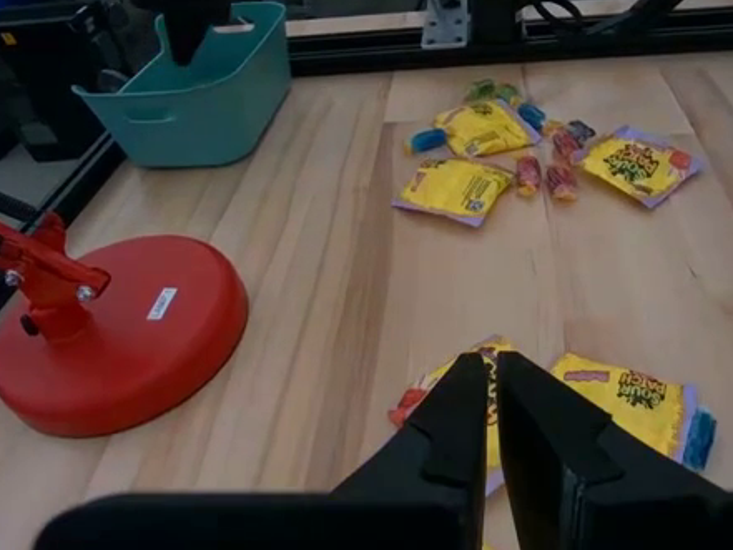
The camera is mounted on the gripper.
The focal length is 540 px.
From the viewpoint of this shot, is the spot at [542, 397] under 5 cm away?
Nope.
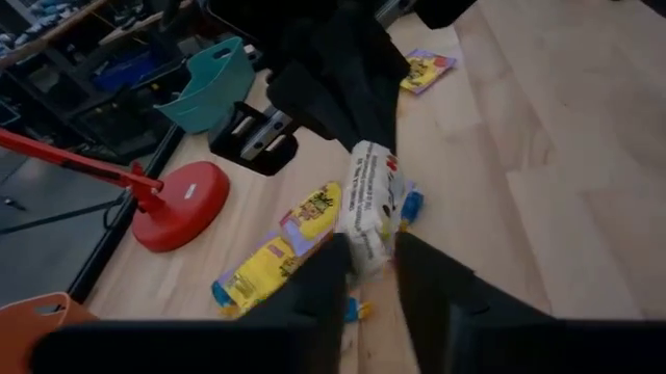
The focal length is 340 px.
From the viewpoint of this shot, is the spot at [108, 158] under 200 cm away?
Nope.
